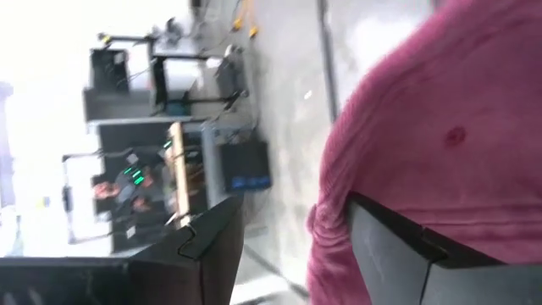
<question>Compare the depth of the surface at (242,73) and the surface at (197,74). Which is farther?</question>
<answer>The surface at (197,74).</answer>
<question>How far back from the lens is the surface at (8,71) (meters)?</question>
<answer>3.1m.</answer>
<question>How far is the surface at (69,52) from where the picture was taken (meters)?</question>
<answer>3.4m.</answer>
